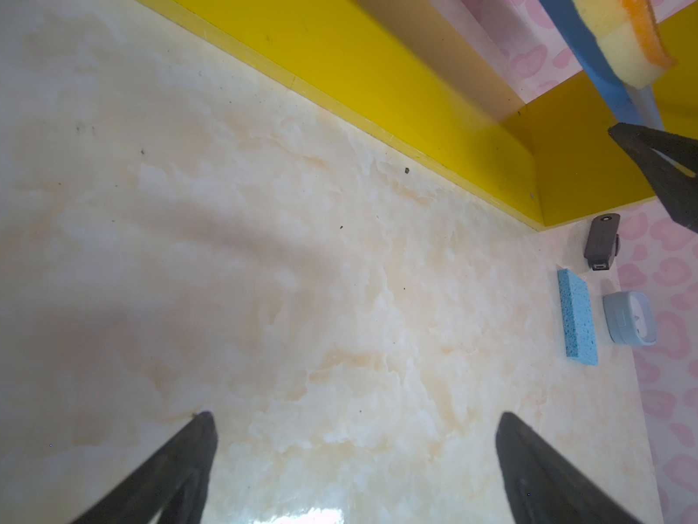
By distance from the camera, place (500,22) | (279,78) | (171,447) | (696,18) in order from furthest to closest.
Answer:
(500,22), (696,18), (279,78), (171,447)

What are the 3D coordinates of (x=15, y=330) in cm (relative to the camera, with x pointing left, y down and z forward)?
(12.7, 2.5, 11.3)

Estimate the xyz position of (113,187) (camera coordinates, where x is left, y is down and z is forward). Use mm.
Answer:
(111, -33, 140)

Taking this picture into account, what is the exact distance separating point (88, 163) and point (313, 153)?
12.5 cm

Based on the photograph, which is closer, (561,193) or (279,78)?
(279,78)

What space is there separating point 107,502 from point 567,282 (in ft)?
1.70

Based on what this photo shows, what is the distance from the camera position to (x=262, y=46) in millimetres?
191

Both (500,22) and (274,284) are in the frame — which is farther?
(500,22)

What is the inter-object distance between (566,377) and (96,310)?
0.49 m

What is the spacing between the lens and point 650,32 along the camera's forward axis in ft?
0.54

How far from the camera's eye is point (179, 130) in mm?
163

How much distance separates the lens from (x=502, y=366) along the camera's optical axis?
0.993 ft

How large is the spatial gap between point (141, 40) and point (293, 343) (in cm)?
17.8

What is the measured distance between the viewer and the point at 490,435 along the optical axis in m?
0.27

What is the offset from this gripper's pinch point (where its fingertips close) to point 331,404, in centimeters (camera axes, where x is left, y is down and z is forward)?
(1.2, 3.2, 8.8)

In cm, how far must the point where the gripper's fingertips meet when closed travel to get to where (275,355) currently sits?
8.6

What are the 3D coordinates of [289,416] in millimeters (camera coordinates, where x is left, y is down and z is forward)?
(34, 82, 166)

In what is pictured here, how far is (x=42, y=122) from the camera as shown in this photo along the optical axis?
0.427 feet

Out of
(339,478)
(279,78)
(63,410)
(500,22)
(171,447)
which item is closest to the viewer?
(171,447)

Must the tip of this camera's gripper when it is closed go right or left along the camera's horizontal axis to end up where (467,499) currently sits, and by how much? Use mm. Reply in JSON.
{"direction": "right", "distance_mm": 95}

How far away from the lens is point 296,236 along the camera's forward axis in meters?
0.19

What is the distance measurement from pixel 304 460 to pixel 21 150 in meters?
0.19

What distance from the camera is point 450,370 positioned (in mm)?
252

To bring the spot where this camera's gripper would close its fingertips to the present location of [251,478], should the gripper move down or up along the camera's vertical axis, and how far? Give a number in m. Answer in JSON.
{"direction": "down", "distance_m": 0.052}

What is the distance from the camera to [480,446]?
255mm

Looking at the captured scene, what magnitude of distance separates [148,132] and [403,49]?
247 millimetres

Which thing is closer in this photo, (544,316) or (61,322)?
(61,322)
